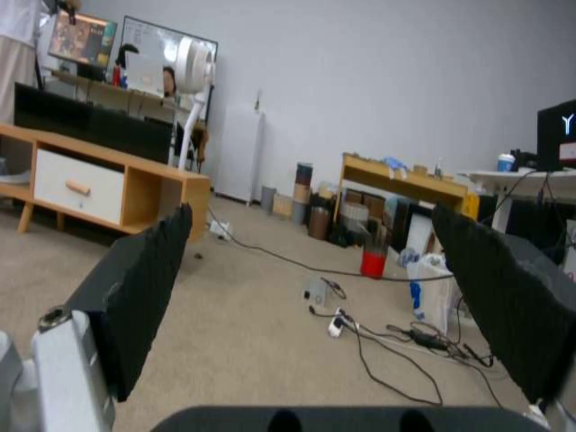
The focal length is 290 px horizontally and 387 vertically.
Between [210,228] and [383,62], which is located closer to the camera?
[210,228]

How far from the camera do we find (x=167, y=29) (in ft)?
13.87

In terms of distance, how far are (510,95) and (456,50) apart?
0.90 m

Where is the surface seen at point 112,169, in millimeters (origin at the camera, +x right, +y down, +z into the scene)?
(-852, -161, 1406)

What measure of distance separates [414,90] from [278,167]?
2.16 meters

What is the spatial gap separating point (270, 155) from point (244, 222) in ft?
5.32

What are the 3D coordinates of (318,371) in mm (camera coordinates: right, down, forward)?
(105, 424, 1045)

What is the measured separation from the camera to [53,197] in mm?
1388

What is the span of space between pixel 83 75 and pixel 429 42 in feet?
14.15

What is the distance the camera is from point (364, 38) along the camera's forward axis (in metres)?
4.25

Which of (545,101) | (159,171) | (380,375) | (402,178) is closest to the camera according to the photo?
(380,375)

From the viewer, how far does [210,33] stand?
14.378ft

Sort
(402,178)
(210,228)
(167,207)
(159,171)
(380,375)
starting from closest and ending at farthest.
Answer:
(380,375) → (159,171) → (167,207) → (210,228) → (402,178)

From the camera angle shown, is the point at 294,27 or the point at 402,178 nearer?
the point at 402,178

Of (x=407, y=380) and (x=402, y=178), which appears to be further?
(x=402, y=178)

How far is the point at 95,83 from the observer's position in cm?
274.0

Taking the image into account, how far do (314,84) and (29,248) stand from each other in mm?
3735

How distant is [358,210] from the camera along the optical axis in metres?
3.39

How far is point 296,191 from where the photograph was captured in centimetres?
383.6

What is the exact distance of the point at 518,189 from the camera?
1626 millimetres

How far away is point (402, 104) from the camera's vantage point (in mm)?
4274

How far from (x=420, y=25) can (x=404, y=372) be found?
417.6 cm

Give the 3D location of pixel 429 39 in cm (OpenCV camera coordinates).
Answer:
(201.5, -188.5, 419.7)
